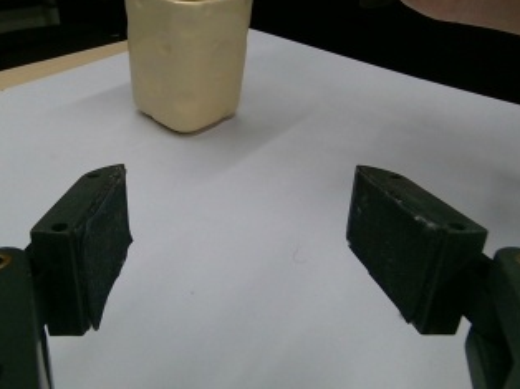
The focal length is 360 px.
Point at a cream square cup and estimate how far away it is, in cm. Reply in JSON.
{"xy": [187, 25], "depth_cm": 25.2}
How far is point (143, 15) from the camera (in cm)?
27.0
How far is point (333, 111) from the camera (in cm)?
37.5
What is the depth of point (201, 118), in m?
0.307
